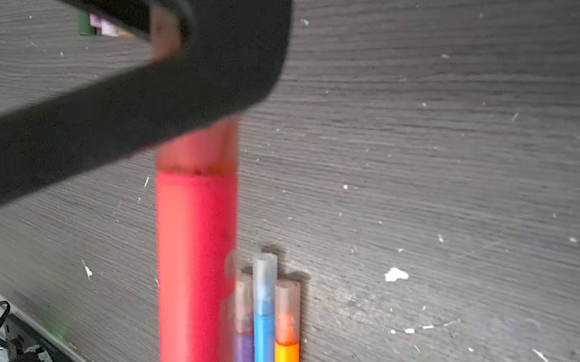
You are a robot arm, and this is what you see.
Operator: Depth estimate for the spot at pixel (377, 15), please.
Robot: Approximately 20.7 centimeters
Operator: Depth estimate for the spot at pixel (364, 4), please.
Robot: Approximately 20.9 centimeters
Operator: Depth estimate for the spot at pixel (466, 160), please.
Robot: Approximately 19.7 centimeters
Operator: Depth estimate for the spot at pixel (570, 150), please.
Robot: Approximately 18.1 centimeters
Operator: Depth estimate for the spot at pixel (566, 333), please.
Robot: Approximately 18.7 centimeters
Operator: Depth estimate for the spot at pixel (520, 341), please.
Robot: Approximately 19.4 centimeters
